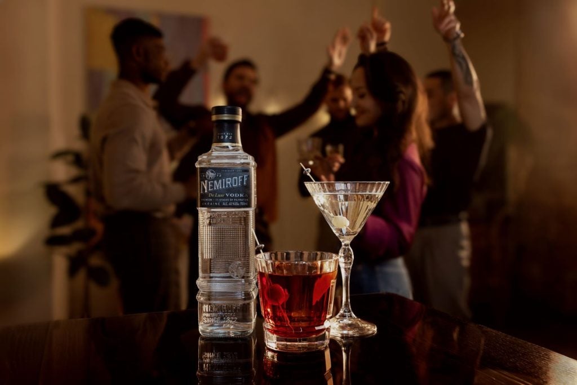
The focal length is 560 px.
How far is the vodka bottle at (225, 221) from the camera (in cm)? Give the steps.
Endpoints: (226, 106), (225, 337)
Actual size ≈ 32.0 cm
Size in pixels = sqrt((226 - 225)^2 + (337 - 106)^2) = 231 px
Distance = focal length * actual size / size in pixels = 560 * 32.0 / 231 = 77.6 cm
